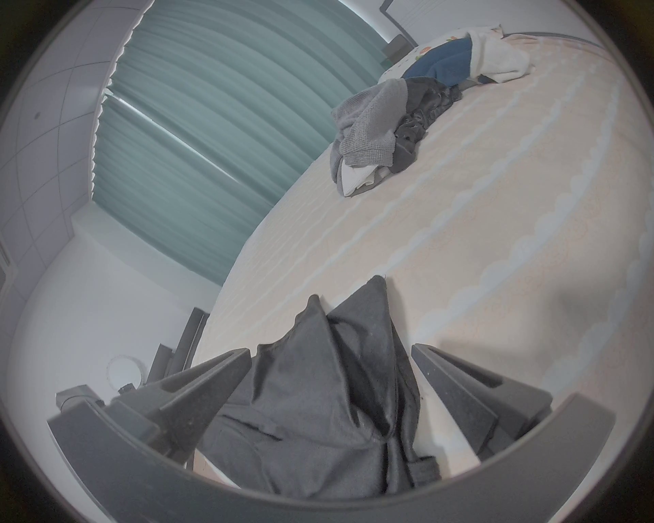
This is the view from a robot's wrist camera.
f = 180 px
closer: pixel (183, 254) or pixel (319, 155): Pixel (319, 155)
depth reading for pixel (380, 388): 10.4 centimetres
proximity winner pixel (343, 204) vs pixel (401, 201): Pixel (401, 201)
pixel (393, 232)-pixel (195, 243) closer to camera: Pixel (393, 232)
